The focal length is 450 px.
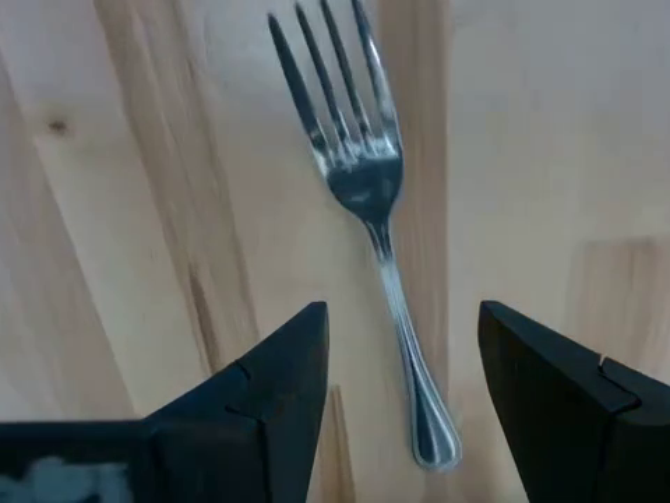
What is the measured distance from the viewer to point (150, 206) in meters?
0.157

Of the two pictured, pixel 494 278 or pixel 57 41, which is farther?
pixel 494 278

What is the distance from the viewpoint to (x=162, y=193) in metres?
0.155

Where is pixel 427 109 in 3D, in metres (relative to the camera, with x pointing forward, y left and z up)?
(0.139, -0.029, 0.044)

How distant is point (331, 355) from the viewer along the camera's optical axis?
0.178 m

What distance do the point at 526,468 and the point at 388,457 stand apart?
12.9cm

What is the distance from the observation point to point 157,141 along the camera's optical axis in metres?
0.148

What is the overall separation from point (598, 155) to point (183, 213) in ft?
0.456

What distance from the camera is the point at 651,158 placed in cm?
14.0

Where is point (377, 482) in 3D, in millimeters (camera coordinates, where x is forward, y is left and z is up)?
(205, -20, -105)

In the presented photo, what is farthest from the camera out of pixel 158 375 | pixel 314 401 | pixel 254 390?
pixel 158 375

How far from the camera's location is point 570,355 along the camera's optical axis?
0.241 feet

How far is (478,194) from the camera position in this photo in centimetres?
14.9

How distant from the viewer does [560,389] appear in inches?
2.68

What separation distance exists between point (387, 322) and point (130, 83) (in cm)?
11.6

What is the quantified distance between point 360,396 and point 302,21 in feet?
0.453

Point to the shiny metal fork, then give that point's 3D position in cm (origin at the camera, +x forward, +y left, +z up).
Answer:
(365,196), at (14.9, -1.0, 1.8)

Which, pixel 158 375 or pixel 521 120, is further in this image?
pixel 158 375
